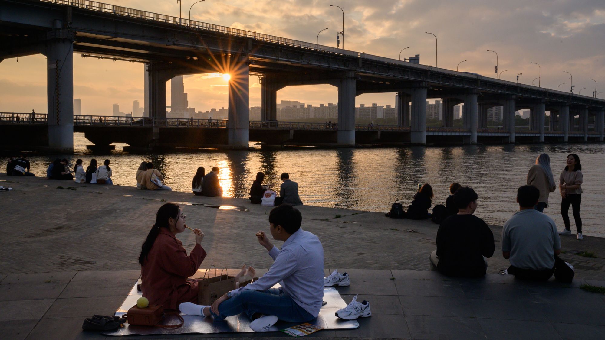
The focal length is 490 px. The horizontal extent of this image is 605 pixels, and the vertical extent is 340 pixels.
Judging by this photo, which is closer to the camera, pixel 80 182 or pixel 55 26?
pixel 80 182

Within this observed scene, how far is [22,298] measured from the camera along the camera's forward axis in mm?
6711

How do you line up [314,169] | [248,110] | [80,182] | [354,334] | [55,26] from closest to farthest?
[354,334]
[80,182]
[314,169]
[55,26]
[248,110]

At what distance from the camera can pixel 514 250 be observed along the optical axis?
718 centimetres

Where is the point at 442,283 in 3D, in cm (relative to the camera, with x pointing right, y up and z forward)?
(208, -169, 733)

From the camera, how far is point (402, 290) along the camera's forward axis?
712 centimetres

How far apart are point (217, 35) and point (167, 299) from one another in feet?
196

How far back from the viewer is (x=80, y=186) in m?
21.7

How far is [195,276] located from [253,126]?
2759 inches

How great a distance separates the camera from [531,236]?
22.7 feet

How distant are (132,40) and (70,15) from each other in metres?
7.75

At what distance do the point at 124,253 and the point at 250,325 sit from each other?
16.1ft

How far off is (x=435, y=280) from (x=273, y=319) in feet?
9.80

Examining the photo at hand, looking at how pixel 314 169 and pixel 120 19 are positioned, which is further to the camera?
pixel 120 19

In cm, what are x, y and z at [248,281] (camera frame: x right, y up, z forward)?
(-71, -146, 642)

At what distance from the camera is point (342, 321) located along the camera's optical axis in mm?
5898

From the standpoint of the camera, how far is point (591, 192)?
26312 millimetres

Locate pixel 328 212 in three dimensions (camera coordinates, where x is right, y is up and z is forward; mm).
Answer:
(841, -1363, 15781)

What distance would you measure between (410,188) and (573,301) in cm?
2096

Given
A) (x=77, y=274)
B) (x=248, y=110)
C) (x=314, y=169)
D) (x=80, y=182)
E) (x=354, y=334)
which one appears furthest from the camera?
(x=248, y=110)

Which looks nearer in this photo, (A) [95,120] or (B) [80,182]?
(B) [80,182]

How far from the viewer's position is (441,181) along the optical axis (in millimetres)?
31312

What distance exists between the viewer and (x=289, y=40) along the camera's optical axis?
69500 mm
